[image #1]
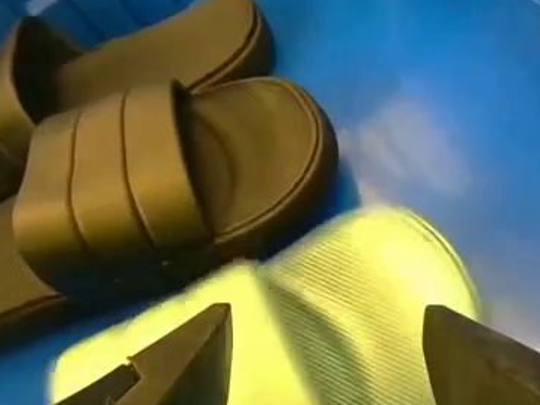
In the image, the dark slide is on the left.
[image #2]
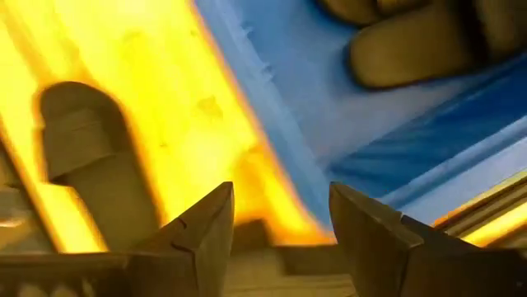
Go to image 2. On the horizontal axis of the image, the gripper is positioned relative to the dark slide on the right.
